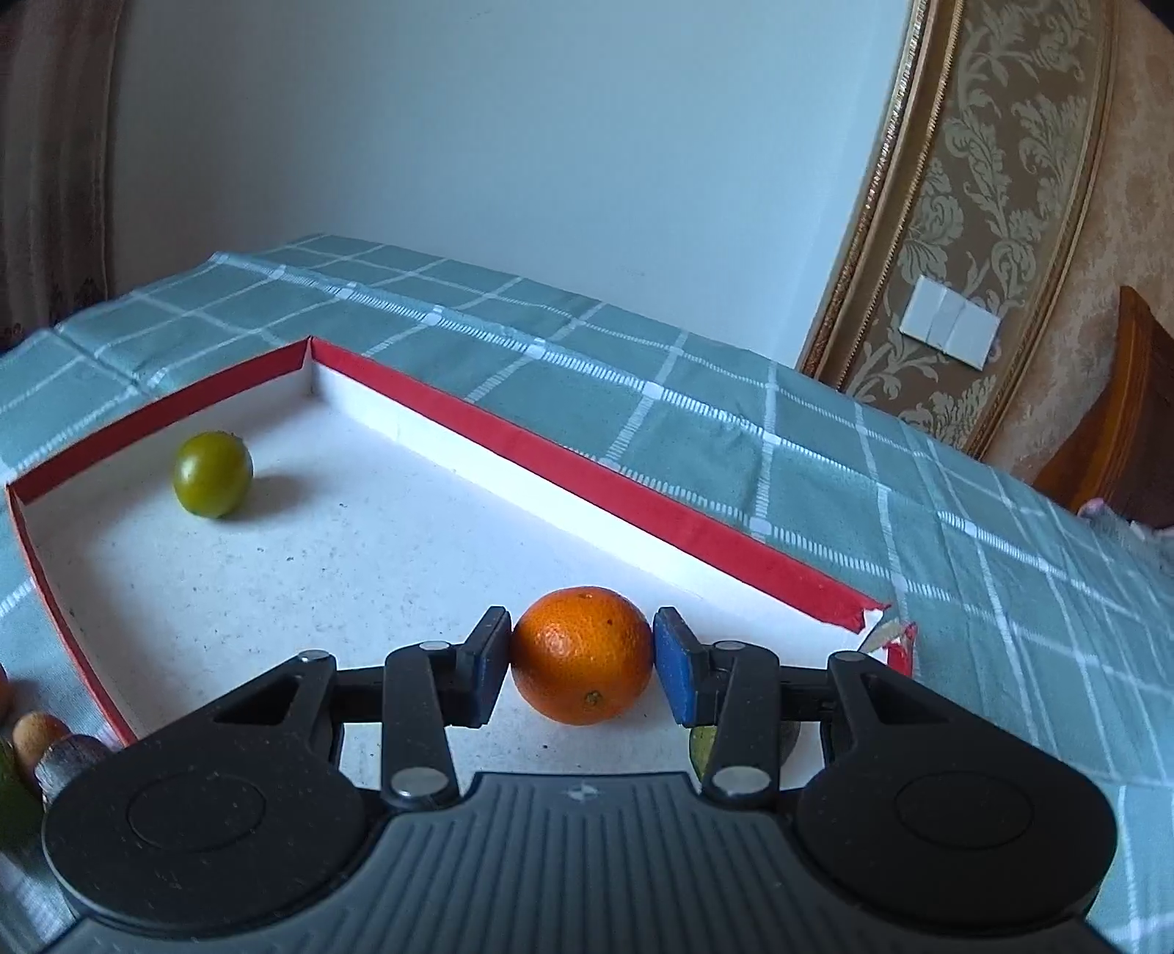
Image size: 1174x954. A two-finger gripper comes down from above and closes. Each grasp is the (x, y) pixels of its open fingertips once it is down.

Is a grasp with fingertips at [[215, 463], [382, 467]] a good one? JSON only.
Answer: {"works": false, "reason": "slips"}

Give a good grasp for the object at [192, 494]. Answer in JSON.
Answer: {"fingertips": [[156, 514], [278, 483]]}

